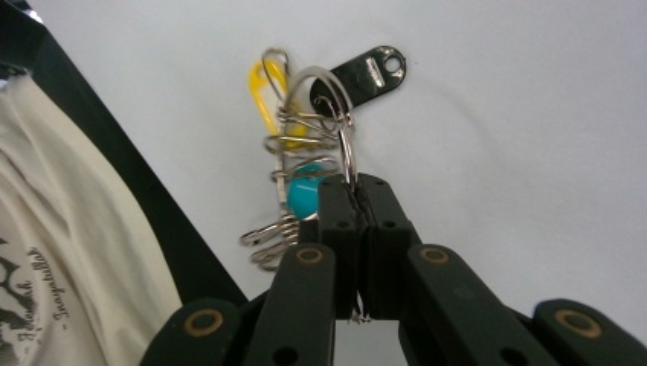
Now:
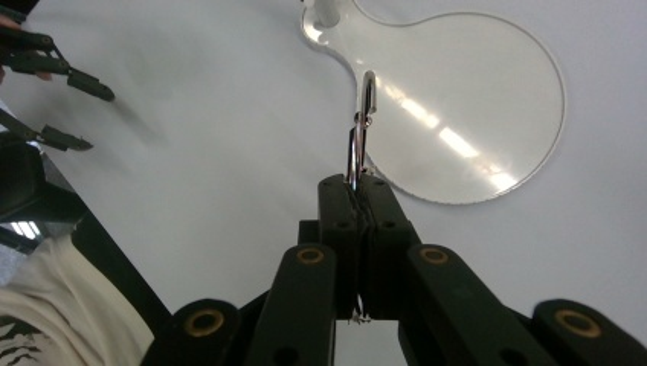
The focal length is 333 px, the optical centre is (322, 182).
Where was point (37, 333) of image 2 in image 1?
out of view
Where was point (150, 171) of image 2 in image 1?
out of view
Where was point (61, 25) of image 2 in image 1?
out of view
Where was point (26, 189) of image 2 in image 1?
out of view
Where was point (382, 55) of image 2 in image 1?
out of view
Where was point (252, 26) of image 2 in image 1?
out of view
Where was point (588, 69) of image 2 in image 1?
out of view
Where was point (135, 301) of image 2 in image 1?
[113, 156]
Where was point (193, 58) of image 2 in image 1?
out of view
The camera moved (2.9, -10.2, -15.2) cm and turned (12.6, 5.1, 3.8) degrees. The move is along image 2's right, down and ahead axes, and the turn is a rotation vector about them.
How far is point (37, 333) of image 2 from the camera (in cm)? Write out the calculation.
Same point in image 1: out of view, so can't triangulate
Depth ≈ 40.6 cm
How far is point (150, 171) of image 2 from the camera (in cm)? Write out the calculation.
Same point in image 1: out of view, so can't triangulate
Depth ≈ 36.5 cm
